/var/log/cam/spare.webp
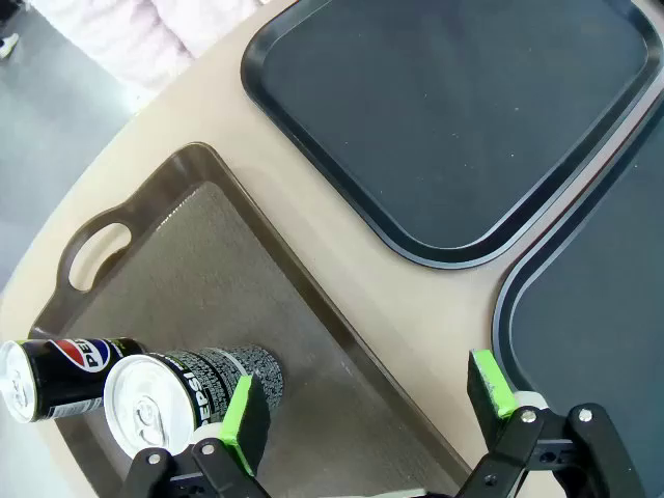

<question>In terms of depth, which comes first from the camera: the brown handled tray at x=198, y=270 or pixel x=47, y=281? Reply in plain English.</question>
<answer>The brown handled tray at x=198, y=270, it seems.</answer>
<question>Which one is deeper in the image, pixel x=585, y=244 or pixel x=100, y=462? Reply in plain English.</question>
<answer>My answer is pixel x=100, y=462.</answer>
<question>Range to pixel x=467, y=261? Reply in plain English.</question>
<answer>Close to 23.1cm.</answer>
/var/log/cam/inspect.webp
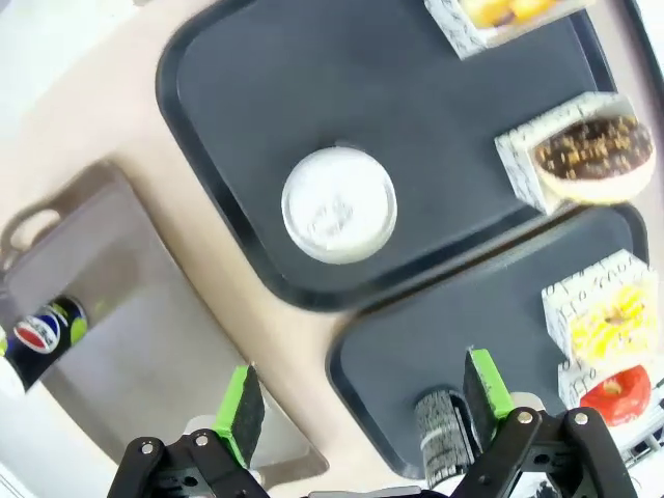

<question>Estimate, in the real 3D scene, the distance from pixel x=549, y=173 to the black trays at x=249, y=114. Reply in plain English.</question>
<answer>Estimated: 21.4cm.</answer>
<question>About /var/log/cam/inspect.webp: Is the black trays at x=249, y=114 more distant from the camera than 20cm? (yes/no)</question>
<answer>yes</answer>
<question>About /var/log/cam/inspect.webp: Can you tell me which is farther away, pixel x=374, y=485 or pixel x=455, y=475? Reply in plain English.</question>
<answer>Pixel x=374, y=485 is the farther one.</answer>
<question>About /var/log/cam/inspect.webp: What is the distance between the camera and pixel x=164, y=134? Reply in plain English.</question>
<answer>Close to 26.7cm.</answer>
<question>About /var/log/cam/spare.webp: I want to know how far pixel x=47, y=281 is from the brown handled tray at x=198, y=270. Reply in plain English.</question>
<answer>About 20.3cm apart.</answer>
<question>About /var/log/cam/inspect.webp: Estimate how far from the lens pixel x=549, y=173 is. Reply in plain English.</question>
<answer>21.5cm, roughly.</answer>
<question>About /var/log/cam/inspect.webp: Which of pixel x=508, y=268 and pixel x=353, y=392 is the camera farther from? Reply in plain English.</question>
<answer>It's pixel x=353, y=392.</answer>
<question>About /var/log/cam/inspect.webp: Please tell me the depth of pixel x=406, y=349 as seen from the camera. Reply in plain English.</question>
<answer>Its depth is about 33.0cm.</answer>
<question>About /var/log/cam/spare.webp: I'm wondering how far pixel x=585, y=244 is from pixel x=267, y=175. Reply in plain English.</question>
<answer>Somewhere around 23.3cm.</answer>
